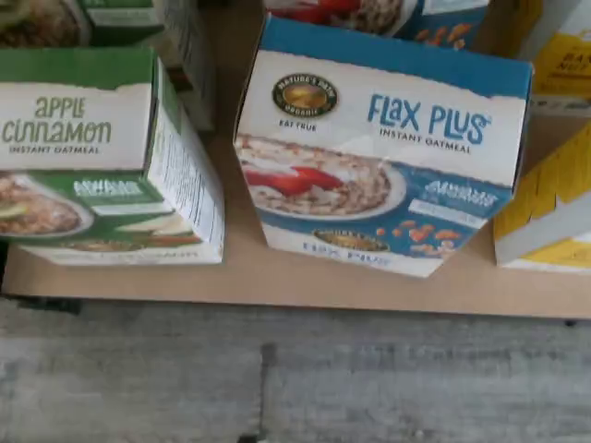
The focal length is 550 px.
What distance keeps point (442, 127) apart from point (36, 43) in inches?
9.90

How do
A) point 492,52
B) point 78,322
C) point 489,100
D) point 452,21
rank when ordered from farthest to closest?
point 78,322, point 492,52, point 452,21, point 489,100

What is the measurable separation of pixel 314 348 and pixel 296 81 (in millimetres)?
304

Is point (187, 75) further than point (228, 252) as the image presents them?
No

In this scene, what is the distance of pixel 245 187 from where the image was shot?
45.2cm

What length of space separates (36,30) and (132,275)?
189mm

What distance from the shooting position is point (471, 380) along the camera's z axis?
489mm

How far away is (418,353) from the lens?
496 mm

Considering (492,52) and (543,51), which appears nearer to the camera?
(543,51)

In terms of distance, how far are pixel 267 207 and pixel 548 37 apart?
8.09 inches

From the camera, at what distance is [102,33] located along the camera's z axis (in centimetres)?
32.4

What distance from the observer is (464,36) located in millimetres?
340

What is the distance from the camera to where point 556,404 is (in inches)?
19.00

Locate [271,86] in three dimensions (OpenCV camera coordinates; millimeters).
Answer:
(-14, -65, 249)

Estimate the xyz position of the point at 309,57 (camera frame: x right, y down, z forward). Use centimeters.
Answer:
(0.3, -7.8, 25.2)

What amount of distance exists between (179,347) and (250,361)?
0.217 ft

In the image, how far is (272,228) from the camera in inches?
14.63

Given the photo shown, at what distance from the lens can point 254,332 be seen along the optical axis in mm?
505

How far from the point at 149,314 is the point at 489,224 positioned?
308 millimetres

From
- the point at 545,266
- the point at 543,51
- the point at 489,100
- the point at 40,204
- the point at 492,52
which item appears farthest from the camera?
the point at 492,52

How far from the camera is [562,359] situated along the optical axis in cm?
49.1

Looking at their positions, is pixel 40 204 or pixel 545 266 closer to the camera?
pixel 40 204

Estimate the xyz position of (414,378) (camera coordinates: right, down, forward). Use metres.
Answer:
(0.097, 0.129, 0.491)
